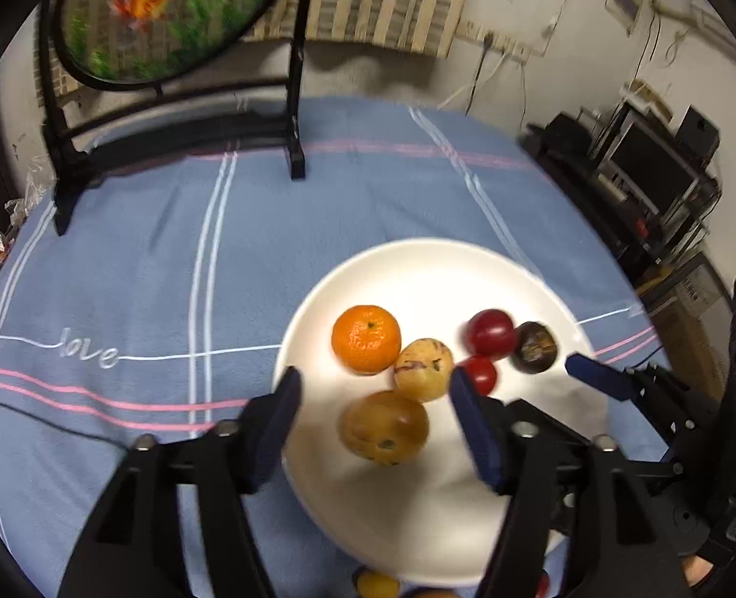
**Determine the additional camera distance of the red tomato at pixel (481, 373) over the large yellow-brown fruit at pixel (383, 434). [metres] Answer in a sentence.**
The distance from the camera to the red tomato at pixel (481, 373) exceeds that to the large yellow-brown fruit at pixel (383, 434) by 0.04 metres.

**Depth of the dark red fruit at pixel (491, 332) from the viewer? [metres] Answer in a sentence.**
From where the picture was taken, the dark red fruit at pixel (491, 332) is about 0.20 metres away.

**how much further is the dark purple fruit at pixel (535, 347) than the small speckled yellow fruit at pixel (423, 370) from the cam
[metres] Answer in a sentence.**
The dark purple fruit at pixel (535, 347) sits deeper in the scene than the small speckled yellow fruit at pixel (423, 370), by 0.03 metres.

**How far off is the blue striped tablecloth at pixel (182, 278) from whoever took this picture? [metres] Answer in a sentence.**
The blue striped tablecloth at pixel (182, 278) is at a depth of 0.21 metres.

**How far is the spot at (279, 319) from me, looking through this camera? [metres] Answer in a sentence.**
The camera is separated from the spot at (279, 319) by 0.21 metres.

